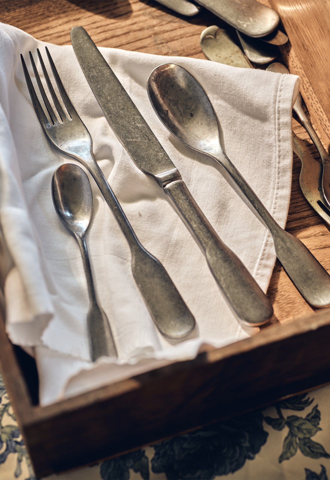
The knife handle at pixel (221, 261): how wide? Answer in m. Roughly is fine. 0.02 m
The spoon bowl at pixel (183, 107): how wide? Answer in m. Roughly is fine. 0.04 m
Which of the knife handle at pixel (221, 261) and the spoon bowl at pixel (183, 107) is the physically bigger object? The knife handle
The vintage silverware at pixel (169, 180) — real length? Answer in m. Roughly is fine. 0.23 m
